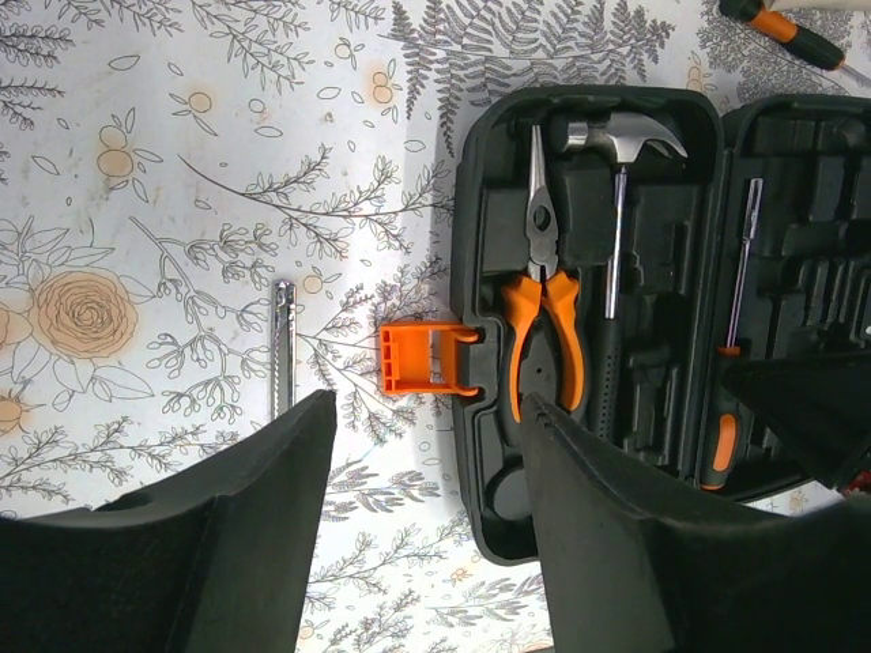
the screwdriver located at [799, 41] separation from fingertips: 319 mm
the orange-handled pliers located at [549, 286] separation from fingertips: 139 mm
